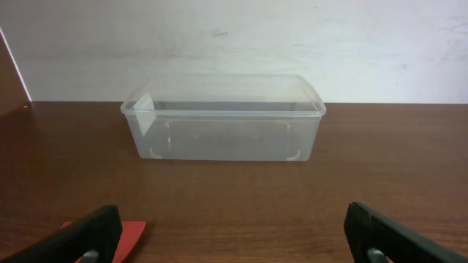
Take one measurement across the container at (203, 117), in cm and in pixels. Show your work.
Physical size ~ 29.0 cm
Edges: (126, 117), (321, 117)
Size in the image = 321 - 126 = 195 px
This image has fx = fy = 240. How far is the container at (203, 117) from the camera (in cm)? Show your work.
Depth = focal length * physical size / size in the image = 240 * 29.0 / 195 = 35.7 cm
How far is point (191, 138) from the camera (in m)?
0.384
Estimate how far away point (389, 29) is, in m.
0.539
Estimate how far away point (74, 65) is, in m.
0.593
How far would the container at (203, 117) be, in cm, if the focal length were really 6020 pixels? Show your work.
Depth = focal length * physical size / size in the image = 6020 * 29.0 / 195 = 895.3 cm
